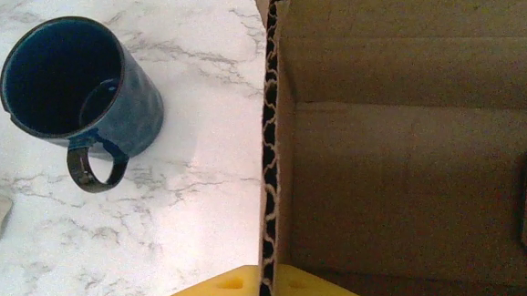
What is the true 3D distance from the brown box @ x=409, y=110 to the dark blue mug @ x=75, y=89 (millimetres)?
Estimated: 269 mm.
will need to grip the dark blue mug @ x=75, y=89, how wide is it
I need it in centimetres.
That'd be about 7.9 cm.
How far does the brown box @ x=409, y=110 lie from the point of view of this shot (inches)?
7.8 in or so.
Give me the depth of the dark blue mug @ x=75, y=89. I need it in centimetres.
It's 30.6 cm away.
